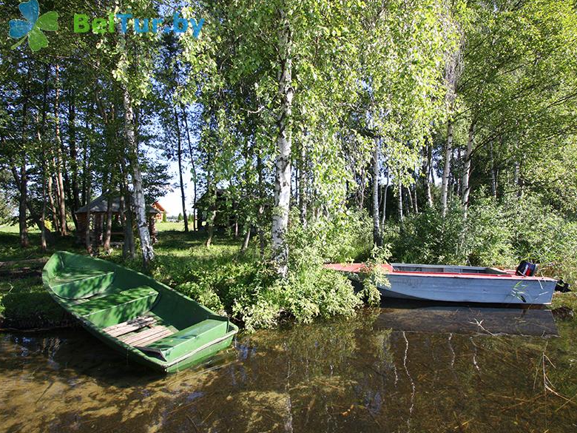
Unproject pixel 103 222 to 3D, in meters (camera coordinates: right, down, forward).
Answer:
(-11.30, 0.37, 19.99)

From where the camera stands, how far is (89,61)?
10094 mm

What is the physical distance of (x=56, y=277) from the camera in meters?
8.44

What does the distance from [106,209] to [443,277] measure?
1646 cm

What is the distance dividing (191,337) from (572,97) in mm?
18001

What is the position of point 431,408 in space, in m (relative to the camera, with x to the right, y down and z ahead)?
(2.08, 2.80, 4.70)

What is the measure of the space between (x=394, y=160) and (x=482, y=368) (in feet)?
17.2

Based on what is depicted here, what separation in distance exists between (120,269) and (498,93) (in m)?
15.8

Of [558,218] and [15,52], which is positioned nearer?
[15,52]

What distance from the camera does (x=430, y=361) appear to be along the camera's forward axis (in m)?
6.21

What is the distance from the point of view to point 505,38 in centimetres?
1306

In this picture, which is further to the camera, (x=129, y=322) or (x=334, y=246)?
(x=334, y=246)

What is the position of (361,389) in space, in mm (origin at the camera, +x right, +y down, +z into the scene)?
(1178, 2798, 5236)

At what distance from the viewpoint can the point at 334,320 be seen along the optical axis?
8509 mm

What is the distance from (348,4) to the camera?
760 cm

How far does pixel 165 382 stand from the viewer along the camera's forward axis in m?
5.44

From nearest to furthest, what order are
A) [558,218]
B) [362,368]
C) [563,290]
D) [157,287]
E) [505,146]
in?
1. [362,368]
2. [157,287]
3. [563,290]
4. [558,218]
5. [505,146]

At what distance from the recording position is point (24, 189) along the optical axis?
1614cm

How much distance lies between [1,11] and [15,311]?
9.05m

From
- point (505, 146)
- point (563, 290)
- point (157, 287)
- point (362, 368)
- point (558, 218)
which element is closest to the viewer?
point (362, 368)

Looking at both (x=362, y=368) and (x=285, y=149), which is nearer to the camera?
(x=362, y=368)

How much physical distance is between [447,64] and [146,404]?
14102 mm

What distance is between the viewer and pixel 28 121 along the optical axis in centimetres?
1572
